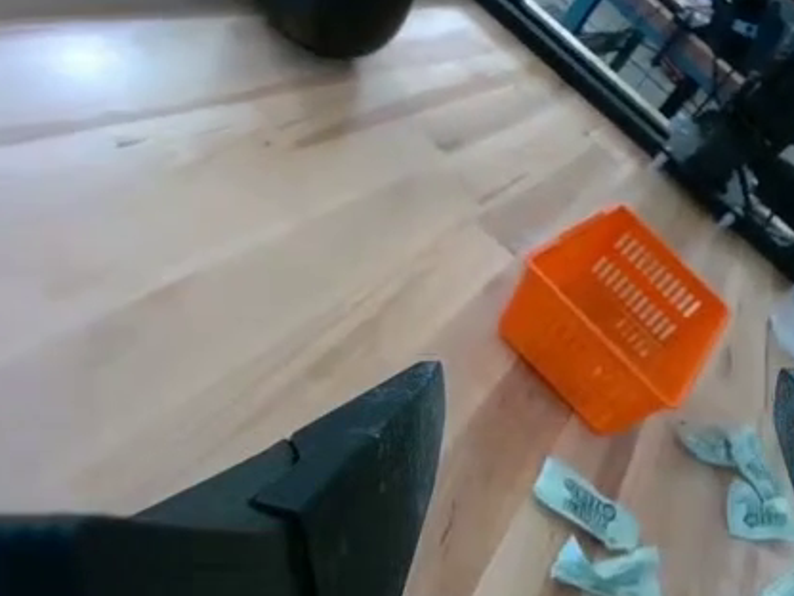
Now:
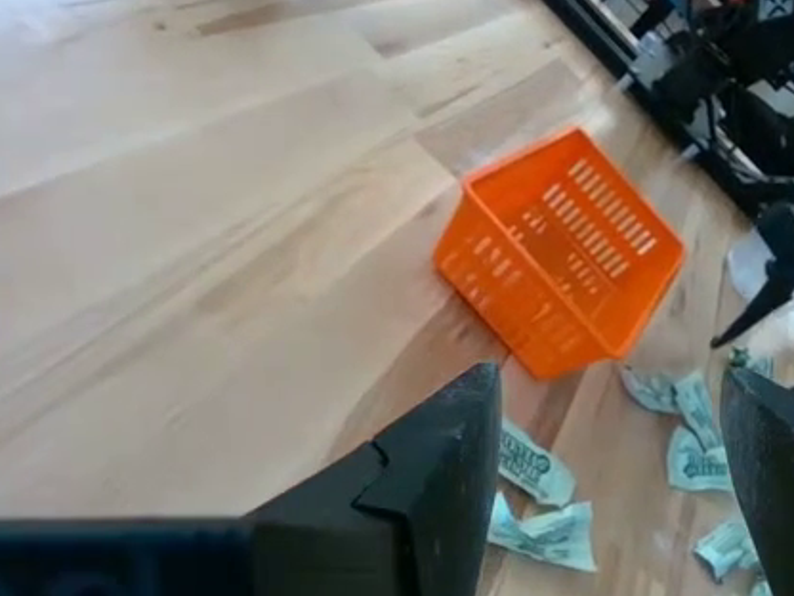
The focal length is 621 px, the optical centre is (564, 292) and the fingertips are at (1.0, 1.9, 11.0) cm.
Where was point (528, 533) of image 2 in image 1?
[600, 575]
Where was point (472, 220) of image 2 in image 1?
[533, 290]
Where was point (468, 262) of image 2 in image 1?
[530, 328]
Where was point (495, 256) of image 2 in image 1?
[554, 321]
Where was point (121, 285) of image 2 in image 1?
[250, 356]
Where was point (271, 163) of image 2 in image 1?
[360, 250]
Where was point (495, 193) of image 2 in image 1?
[552, 266]
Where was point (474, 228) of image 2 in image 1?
[535, 297]
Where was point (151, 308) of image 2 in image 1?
[274, 374]
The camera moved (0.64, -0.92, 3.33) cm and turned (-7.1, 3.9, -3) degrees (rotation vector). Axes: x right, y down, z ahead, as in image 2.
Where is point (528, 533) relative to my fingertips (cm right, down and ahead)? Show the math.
Same point in image 1: (600, 575)
Lens distortion: small
Corrected for the turn = (600, 575) rotated by (7.1, -3.9, 3) degrees = (545, 487)
Shift in y = 487 − 533 = -46 px
Pixels from centre = 487 − 292 = 195 px
Depth = (focal length × move down − pixels from centre × move ahead) ÷ shift = (621 × (-0.92) − 195 × 3.33) ÷ (-46) = (-571.32 − 649.35) ÷ (-46) = -1220.67 ÷ (-46) = 26.5 cm
Right of the camera = (x − centre x) × depth ÷ focal length = (528 − 564) × 26.5 ÷ 621 = -1.5 cm
Down from the camera = (y − centre y) × depth ÷ focal length = (533 − 292) × 26.5 ÷ 621 = 10.3 cm
From the fingertips = (right, down, depth) − fingertips = (-1.5, 10.3, 26.5) − (1.0, 1.9, 11.0) = (-2.5, 8.4, 15.5) cm
Would the fingertips close on that exact spot? no
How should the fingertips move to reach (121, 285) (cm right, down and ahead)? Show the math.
Same point in image 1: (250, 356)
Lens distortion: small
Corrected for the turn = (250, 356) rotated by (7.1, -3.9, 3) degrees = (195, 262)
Shift in x = 195 − 121 = 74 px
Pixels from centre = 195 − 564 = -369 px
Depth = (focal length × move right − pixels from centre × move ahead) ÷ shift = (621 × 0.64 − (-369) × 3.33) ÷ 74 = (397.44 − (-1228.77)) ÷ 74 = 1626.21 ÷ 74 = 22.0 cm
Right of the camera ≈ -15.9 cm
Down from the camera ≈ -0.2 cm
From the fingertips = (right, down, depth) − fingertips = (-15.9, -0.2, 22.0) − (1.0, 1.9, 11.0) = (-16.9, -2.1, 11.0) cm
Would the fingertips close on that exact spot? no
